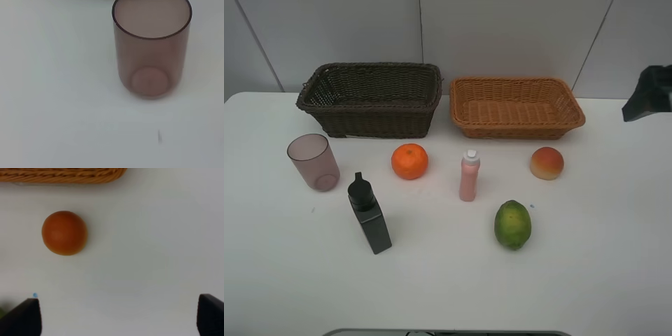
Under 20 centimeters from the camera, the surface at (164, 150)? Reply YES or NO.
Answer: NO
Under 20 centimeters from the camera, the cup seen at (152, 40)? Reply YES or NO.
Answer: NO
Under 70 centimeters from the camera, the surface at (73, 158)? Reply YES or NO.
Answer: YES
